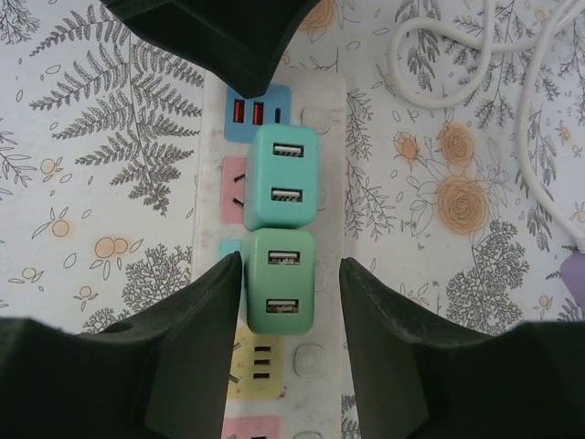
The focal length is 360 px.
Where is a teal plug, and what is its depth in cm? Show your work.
Location: (281, 198)
Endpoints: (280, 227), (283, 126)
Apparent size = √((283 - 280)² + (227 - 126)²) = 101 px
Real size ≈ 4.0 cm
Distance from the camera = focal length × real size / apparent size = 360 × 4.0 / 101 = 14.3 cm
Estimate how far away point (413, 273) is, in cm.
23.1
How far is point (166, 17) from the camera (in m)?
0.128
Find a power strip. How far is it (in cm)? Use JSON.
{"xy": [295, 404], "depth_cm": 17.5}
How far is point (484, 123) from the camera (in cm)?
25.8
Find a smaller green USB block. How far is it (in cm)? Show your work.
Location: (277, 255)
Endpoints: (279, 229), (279, 335)
Apparent size = 335 - 229 = 106 px
Real size ≈ 3.9 cm
Distance from the camera = focal length × real size / apparent size = 360 × 3.9 / 106 = 13.2 cm
